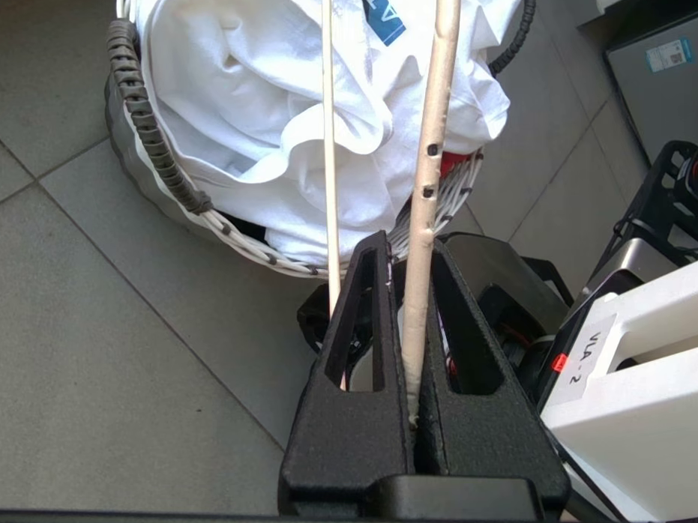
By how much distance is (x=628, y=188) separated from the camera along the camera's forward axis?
4.748ft

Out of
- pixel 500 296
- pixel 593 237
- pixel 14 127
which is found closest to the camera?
pixel 14 127

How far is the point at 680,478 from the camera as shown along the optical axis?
35.8 centimetres

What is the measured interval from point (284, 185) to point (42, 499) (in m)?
0.467

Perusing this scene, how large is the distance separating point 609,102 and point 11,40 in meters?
1.441

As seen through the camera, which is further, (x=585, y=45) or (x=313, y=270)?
(x=585, y=45)

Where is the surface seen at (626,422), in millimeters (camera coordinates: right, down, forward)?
(202, 117, 349)

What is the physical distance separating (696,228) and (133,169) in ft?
2.157

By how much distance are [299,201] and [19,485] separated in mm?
455

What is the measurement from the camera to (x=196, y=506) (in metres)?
0.636

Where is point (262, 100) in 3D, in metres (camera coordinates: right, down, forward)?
(-0.059, -0.111, 0.338)

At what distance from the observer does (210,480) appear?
647 millimetres

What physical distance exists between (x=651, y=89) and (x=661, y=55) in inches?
3.86

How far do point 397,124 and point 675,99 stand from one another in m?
1.304

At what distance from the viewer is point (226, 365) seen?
0.674 metres

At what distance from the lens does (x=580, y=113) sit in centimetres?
130.8

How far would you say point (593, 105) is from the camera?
1.357 metres

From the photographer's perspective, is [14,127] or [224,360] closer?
[14,127]

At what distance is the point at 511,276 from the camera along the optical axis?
685 millimetres

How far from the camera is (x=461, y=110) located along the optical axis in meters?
0.420

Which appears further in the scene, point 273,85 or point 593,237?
point 593,237

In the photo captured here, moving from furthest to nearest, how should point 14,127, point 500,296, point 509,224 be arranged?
1. point 509,224
2. point 500,296
3. point 14,127

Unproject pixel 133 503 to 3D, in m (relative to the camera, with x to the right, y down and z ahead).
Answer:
(-0.264, 0.297, 0.596)
